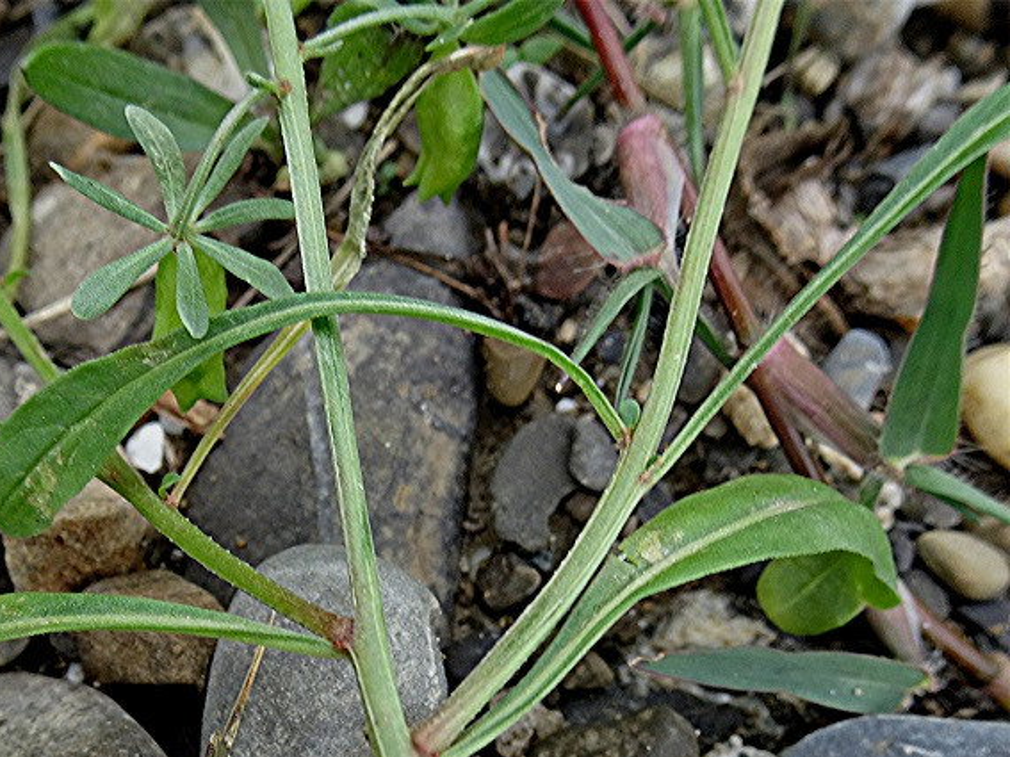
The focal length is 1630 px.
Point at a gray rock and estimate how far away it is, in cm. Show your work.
Position in the image: (389, 430)
Opposite edges: (257, 561), (467, 227)
Size in the image = √((467 - 257)² + (561 - 227)²) = 395 px
Physical size ≈ 4.5 cm
Distance from the camera = focal length × physical size / size in the image = 1630 × 4.5 / 395 = 18.6 cm
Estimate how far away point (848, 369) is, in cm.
18.4
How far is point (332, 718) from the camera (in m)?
0.162
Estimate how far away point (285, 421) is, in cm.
18.5
